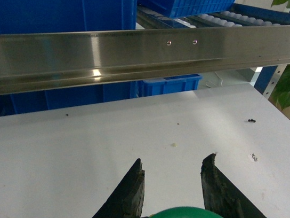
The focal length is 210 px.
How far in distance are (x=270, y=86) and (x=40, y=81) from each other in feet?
2.594

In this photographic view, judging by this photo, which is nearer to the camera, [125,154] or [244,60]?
[125,154]

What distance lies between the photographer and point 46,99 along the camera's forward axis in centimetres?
72.9

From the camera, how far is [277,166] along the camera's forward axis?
1.299 feet

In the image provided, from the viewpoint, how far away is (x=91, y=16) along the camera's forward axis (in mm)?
371

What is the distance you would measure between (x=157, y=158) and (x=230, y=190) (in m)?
0.329

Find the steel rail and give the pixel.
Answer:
[140, 56]

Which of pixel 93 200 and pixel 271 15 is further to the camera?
pixel 271 15

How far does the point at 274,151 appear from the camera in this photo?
1.397 ft

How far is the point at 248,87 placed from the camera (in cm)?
59.8

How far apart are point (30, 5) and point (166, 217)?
37.8 cm

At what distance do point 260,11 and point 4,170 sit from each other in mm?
911

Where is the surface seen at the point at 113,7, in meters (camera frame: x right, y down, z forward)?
(-0.054, -0.173, 0.373)

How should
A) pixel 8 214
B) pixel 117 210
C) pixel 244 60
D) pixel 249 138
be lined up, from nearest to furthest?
pixel 117 210 → pixel 8 214 → pixel 249 138 → pixel 244 60

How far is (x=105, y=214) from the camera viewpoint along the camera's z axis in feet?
0.212

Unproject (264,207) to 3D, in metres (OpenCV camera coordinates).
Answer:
(0.196, 0.162, 0.335)

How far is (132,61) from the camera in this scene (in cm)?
41.7

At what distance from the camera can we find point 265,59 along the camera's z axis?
21.32 inches
